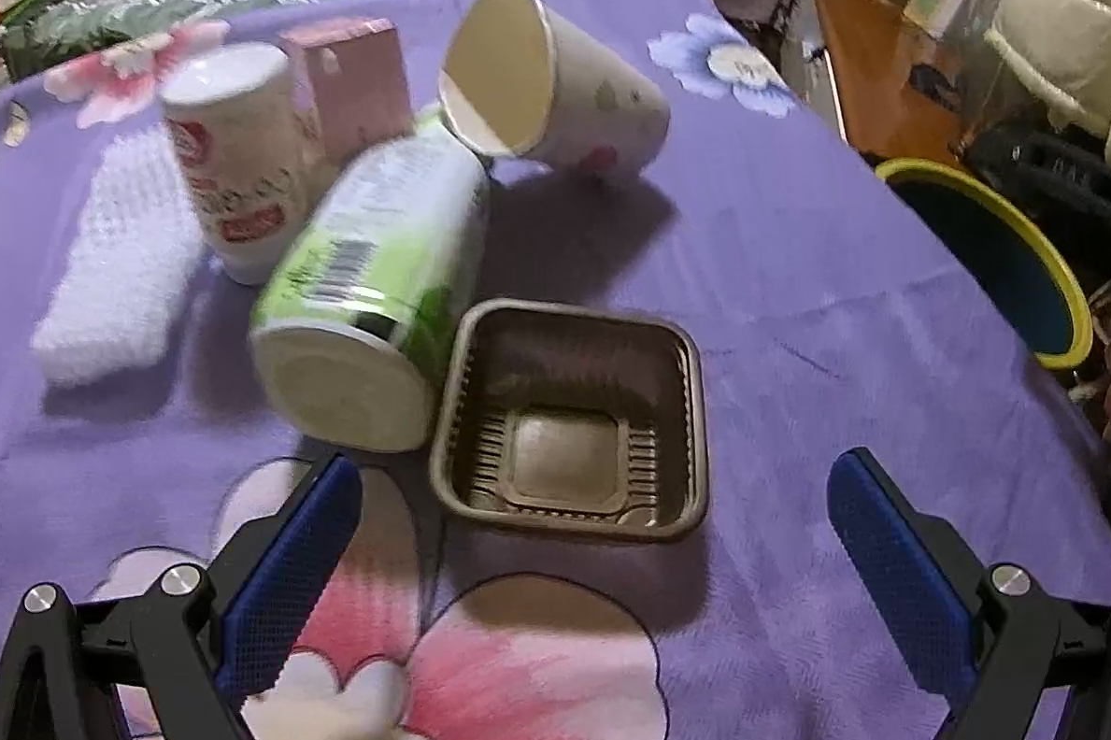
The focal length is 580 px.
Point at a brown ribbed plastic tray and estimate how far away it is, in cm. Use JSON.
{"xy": [569, 425], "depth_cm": 17.5}
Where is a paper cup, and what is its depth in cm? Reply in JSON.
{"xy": [527, 83], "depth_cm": 19.6}
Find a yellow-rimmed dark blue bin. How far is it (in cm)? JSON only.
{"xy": [1010, 256], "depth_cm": 43.8}
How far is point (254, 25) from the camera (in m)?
0.331
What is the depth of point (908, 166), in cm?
43.5
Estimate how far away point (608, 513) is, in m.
0.156
